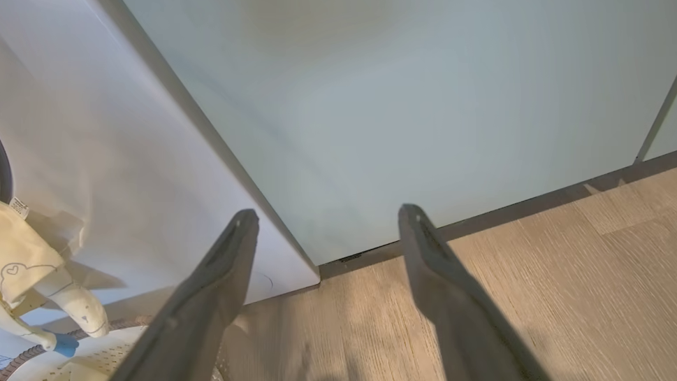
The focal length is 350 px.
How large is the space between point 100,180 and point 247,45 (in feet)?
0.579

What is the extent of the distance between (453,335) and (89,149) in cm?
29.1

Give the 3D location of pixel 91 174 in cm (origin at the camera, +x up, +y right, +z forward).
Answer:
(1.3, -20.4, 27.3)

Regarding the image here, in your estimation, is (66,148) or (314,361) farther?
(314,361)

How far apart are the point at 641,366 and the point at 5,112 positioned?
2.121 ft

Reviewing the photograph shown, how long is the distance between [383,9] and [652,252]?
0.473 metres

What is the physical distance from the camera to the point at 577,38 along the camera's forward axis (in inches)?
10.40

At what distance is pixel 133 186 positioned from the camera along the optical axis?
293 millimetres

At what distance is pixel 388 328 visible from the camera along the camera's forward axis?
0.469 meters

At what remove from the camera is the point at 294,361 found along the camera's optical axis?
476mm

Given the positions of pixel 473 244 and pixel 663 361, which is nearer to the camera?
pixel 663 361

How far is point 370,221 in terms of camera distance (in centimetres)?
40.2

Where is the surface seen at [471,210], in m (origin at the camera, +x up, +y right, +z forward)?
(-0.025, 0.164, 0.426)

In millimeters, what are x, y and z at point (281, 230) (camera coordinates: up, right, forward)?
(-46, -64, 387)

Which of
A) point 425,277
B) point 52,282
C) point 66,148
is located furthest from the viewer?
point 52,282

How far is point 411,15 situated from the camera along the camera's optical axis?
8.86 inches

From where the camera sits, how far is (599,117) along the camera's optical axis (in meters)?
0.341

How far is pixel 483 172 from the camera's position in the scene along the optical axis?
0.372 meters

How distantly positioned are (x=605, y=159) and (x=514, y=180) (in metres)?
0.112

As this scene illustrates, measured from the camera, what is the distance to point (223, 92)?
241 mm

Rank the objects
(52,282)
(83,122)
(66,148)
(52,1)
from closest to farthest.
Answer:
(52,1) → (83,122) → (66,148) → (52,282)

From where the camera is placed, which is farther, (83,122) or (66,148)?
(66,148)

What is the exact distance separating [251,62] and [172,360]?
206mm
